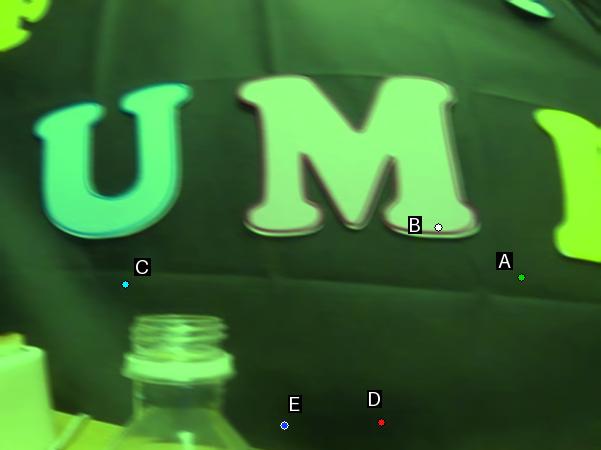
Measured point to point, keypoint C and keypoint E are 35 cm apart.
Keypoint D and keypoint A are 31 cm apart.
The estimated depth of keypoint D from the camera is 51 cm.
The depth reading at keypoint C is 58 cm.
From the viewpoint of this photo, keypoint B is 54 cm away.
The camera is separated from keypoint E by 52 cm.
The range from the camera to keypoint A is 52 cm.
